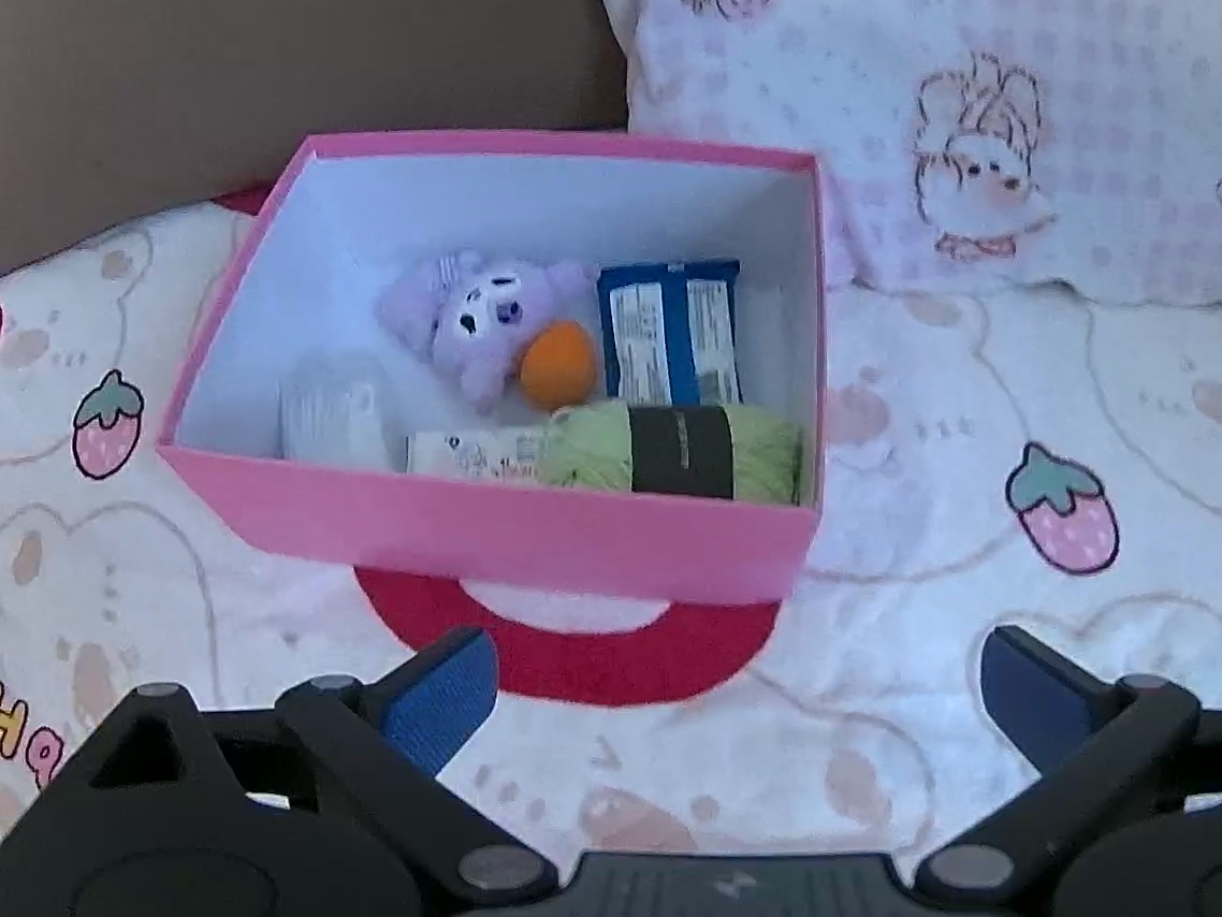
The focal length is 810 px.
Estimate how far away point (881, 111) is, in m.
0.425
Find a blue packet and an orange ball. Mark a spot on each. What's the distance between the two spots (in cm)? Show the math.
Blue packet: pixel (674, 329), depth ≈ 43.4 cm
Orange ball: pixel (558, 363), depth ≈ 40.9 cm
Difference across the image ≈ 6.2 cm
Depth difference = 43.4 - 40.9 = 2.5 cm
Straight-line distance = sqrt(difference across the image^2 + depth difference^2) = sqrt(6.2^2 + 2.5^2) = 6.7 cm
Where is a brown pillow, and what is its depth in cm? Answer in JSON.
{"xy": [261, 1], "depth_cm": 40.0}
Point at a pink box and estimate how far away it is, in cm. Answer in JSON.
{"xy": [529, 533], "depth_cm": 32.0}
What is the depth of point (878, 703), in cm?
35.5
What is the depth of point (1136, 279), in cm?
48.4
